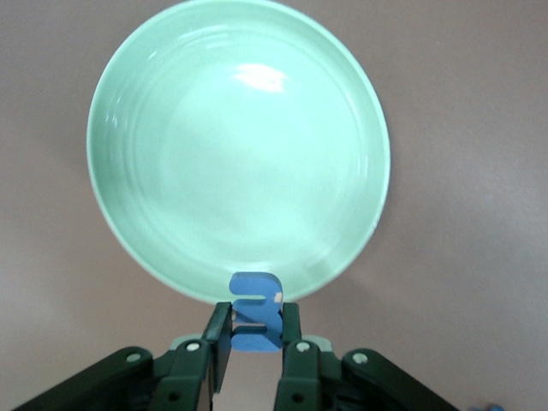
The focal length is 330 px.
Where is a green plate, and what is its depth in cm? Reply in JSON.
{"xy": [128, 231], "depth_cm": 24.3}
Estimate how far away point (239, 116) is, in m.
0.225
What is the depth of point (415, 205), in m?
0.229
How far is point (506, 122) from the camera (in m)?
0.205
